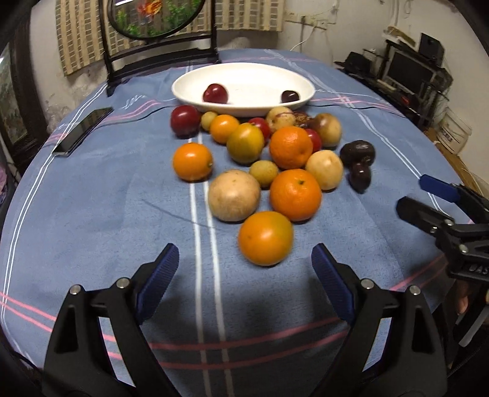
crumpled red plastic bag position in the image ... Crumpled red plastic bag not found.
lone orange position in the image ... (193, 162)
the tan round fruit at pixel (234, 195)_width ... 1.6 inches.
white oval plate (x, y) ... (244, 76)
the blue striped tablecloth at pixel (92, 198) depth estimate ... 6.4 inches.
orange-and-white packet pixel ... Orange-and-white packet not visible.
